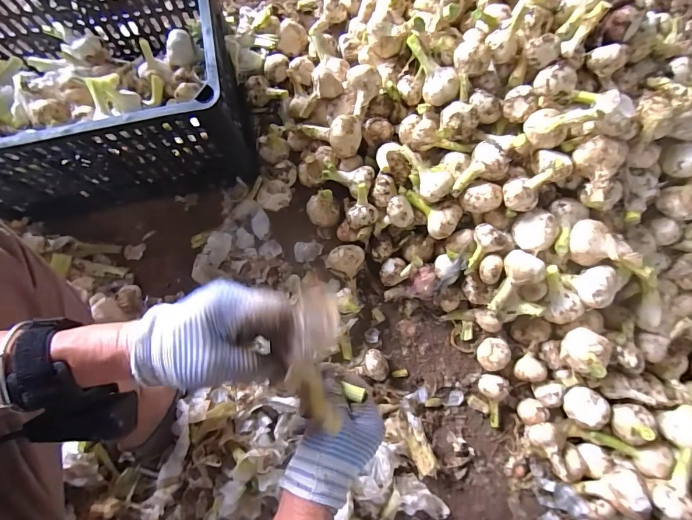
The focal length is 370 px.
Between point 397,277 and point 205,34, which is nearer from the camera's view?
point 205,34

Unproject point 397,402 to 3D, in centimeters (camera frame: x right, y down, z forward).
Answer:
(8.3, 23.0, 59.4)

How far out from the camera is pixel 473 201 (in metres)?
0.551

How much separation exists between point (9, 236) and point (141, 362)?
0.185 meters

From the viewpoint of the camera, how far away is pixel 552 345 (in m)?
0.577

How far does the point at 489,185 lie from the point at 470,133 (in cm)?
8.9

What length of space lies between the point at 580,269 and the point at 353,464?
0.456 metres

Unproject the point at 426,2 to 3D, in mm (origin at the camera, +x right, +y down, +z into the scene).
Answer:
(134, -426, 608)

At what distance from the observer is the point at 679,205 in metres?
0.538

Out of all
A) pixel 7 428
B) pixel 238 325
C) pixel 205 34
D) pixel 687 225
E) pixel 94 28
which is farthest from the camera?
pixel 94 28

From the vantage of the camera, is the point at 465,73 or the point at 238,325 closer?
the point at 238,325

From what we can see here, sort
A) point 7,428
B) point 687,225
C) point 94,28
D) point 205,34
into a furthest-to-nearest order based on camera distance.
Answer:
point 94,28
point 687,225
point 205,34
point 7,428

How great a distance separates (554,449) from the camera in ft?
1.768

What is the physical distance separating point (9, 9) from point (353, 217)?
615 mm

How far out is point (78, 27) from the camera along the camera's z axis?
617mm

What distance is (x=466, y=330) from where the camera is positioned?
0.628m

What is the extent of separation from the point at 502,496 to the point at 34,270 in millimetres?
683

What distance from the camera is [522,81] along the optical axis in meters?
0.566

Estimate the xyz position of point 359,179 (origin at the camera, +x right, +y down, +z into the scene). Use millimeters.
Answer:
(22, -132, 602)

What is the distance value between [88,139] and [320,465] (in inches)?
18.95

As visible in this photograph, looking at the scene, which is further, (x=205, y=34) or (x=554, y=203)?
(x=554, y=203)

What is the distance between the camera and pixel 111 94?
0.555 metres

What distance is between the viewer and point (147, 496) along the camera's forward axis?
19.87 inches
